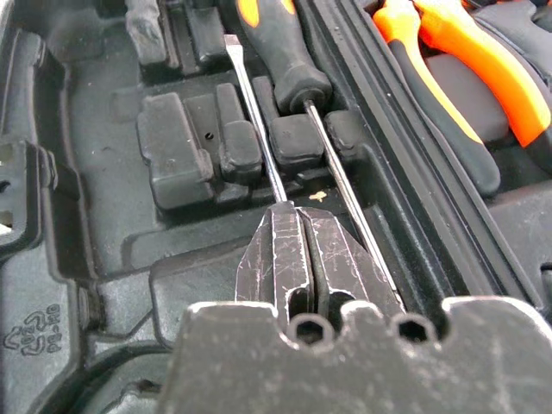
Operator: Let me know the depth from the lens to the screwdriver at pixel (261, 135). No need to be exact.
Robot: 5in
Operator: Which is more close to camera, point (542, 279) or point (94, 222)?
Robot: point (542, 279)
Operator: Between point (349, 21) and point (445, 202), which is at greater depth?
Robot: point (349, 21)
